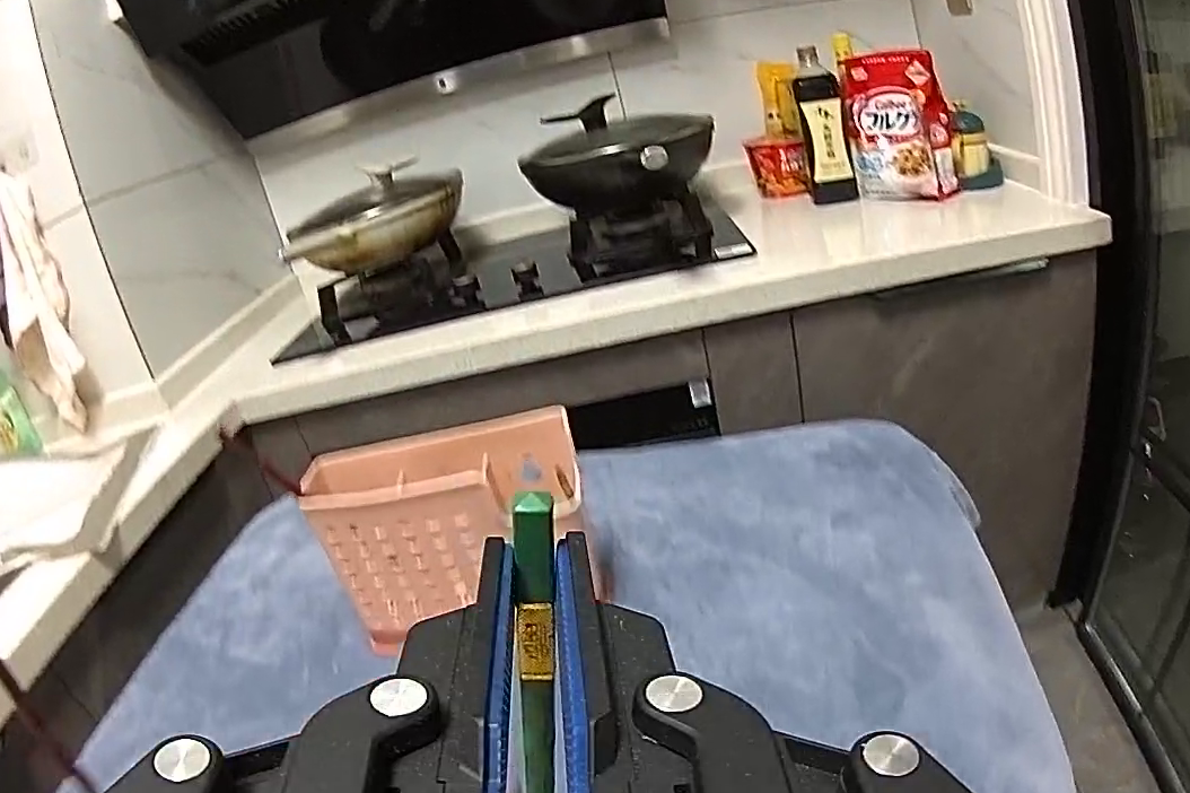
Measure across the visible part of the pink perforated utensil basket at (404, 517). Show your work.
Physical size ≈ 18.8 cm
Opposite edges: (333, 566), (572, 441)
Size in pixels = sqrt((572 - 333)^2 + (566 - 441)^2) = 270 px
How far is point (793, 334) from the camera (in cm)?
87.8
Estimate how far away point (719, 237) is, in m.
1.021
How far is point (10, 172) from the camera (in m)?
0.855
